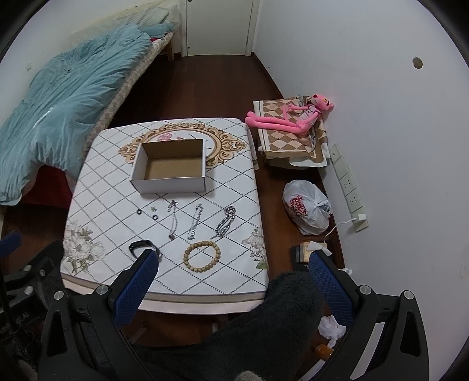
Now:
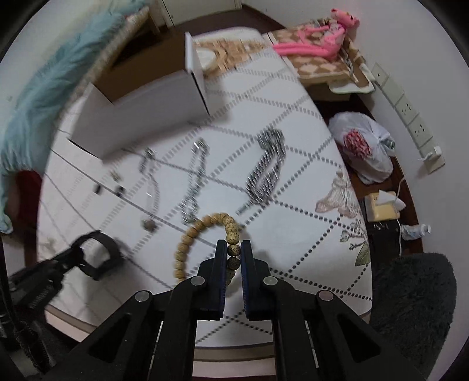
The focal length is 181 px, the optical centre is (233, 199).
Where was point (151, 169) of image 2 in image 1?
[174, 211]
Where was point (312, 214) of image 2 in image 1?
[240, 244]
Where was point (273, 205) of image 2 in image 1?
[224, 238]
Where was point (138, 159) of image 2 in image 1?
[167, 204]
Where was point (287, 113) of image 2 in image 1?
[241, 198]
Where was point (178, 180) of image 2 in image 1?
[187, 220]
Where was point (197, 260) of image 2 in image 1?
[191, 254]
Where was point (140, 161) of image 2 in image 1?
[168, 205]
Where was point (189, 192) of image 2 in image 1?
[192, 226]
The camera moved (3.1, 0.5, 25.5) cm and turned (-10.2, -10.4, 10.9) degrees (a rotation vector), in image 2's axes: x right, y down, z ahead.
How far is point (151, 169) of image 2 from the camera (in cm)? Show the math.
Same point in image 1: (174, 211)
Lens distortion: too large to triangulate
Depth by eye ≈ 19.2 cm
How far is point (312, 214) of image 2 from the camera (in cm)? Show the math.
Same point in image 1: (240, 244)
Lens distortion: too large to triangulate
Depth by eye ≈ 15.2 cm
